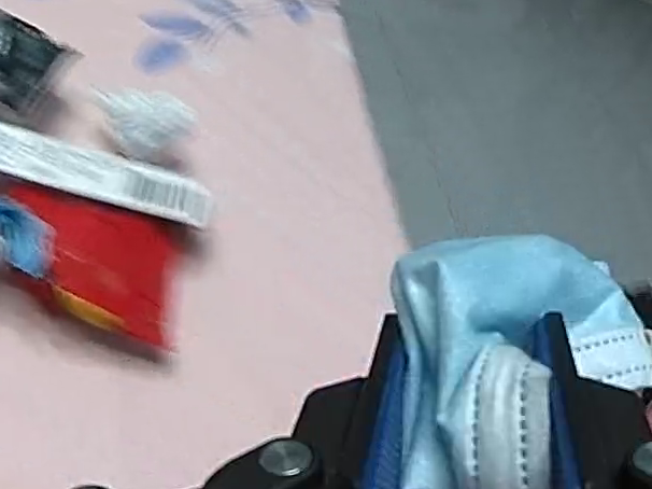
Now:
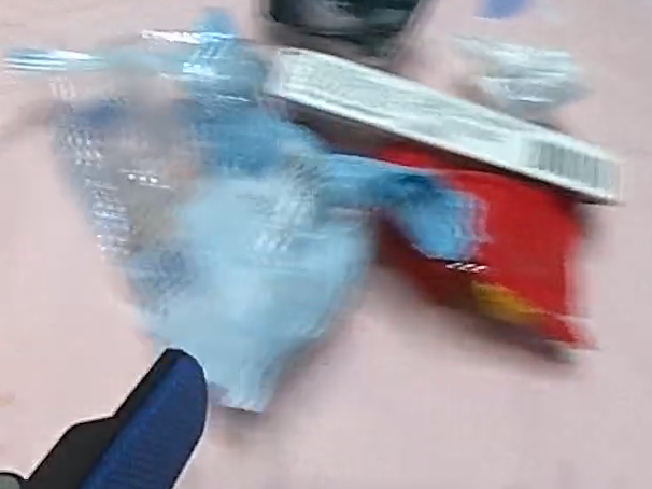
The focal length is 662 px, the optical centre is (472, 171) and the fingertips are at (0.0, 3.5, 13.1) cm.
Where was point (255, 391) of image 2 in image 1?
out of view
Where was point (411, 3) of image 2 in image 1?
[44, 67]
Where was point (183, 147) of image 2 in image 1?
out of view
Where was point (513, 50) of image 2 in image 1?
[133, 98]
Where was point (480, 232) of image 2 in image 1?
[53, 253]
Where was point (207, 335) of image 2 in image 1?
out of view
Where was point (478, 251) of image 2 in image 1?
[52, 268]
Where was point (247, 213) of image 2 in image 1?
out of view
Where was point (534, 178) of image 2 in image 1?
[129, 208]
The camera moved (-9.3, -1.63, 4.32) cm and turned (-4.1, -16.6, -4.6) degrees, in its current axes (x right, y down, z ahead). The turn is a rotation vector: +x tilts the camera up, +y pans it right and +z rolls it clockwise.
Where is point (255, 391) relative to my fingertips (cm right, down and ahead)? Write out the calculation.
Match in image 1: out of view, so can't triangulate
Estimated depth ≈ 16.7 cm
Right of the camera ≈ -5.9 cm
Down from the camera ≈ 6.0 cm
Offset = (right, down, depth) − fingertips = (-5.9, 6.0, 16.7) − (0.0, 3.5, 13.1) = (-5.9, 2.5, 3.6) cm
Would closing now pinch that exact spot? no
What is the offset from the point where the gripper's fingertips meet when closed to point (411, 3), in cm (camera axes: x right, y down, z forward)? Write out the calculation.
Match in image 1: (44, 67)
Lens distortion: too large to triangulate
Estimated depth ≈ 27.2 cm
Right of the camera ≈ -2.6 cm
Down from the camera ≈ -7.1 cm
Offset = (right, down, depth) − fingertips = (-2.6, -7.1, 27.2) − (0.0, 3.5, 13.1) = (-2.6, -10.6, 14.1) cm
Would closing now pinch that exact spot? no
